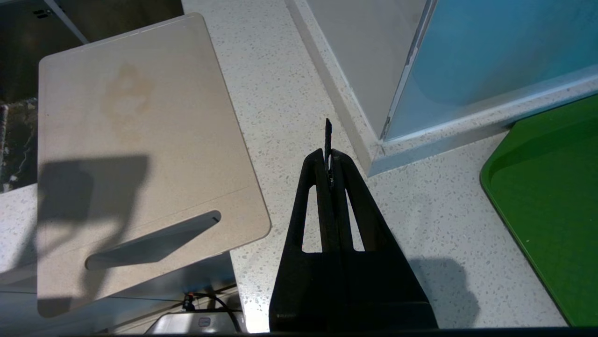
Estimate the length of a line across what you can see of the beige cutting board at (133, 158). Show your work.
Physical size ≈ 24.8 cm
Edges: (38, 190), (237, 124)
Size in pixels = √((237 - 38)² + (190 - 124)²) = 210 px
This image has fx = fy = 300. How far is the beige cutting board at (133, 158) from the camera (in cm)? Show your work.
Depth = focal length · physical size / size in pixels = 300 · 24.8 / 210 = 35.4 cm
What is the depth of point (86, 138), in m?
0.38
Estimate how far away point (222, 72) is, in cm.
42.8
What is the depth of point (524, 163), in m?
0.34
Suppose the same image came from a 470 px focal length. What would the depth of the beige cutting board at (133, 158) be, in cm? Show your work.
Depth = focal length · physical size / size in pixels = 470 · 24.8 / 210 = 55.5 cm
